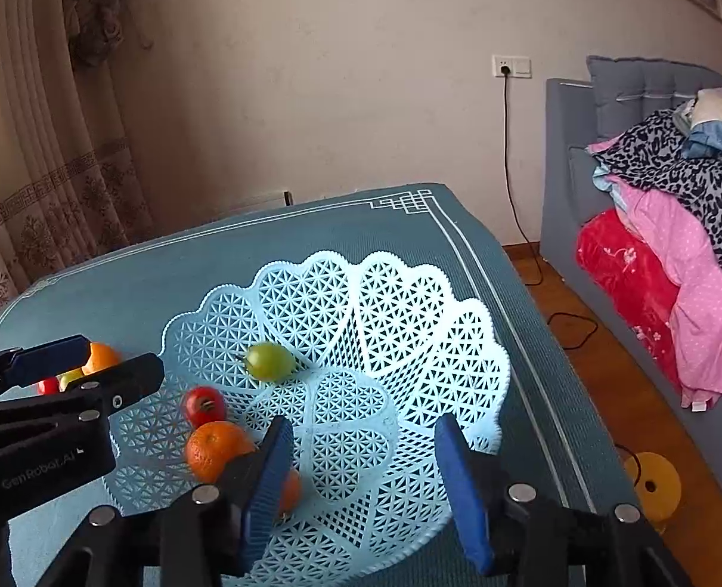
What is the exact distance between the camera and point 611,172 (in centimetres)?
107.3

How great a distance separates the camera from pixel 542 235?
1582mm

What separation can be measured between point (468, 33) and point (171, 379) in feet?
4.922

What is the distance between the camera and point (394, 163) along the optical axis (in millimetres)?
1395

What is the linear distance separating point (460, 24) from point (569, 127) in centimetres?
59.6

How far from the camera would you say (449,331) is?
0.198m

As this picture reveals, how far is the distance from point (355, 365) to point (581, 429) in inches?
5.95

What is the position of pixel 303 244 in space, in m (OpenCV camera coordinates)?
(-0.065, -0.056, 0.411)

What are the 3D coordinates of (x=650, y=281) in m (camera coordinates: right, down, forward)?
(0.924, -0.064, 0.908)

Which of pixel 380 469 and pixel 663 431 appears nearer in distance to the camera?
pixel 380 469

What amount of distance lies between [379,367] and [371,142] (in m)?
1.281

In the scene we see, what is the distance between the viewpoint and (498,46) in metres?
1.144

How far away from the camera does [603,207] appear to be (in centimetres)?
116.9

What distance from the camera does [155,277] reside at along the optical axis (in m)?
0.406

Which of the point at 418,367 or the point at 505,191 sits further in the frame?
the point at 505,191

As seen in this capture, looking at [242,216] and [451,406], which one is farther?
[242,216]

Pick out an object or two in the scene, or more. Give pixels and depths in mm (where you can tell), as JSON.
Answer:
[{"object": "yellow stool", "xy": [651, 482], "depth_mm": 563}, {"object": "pale blue lattice basket", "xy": [427, 276], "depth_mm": 215}, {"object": "green tomato", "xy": [269, 361], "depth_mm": 226}, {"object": "curtain", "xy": [40, 145]}, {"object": "red tomato", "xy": [205, 404], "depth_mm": 192}]

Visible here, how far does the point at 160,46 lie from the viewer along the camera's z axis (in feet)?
3.260
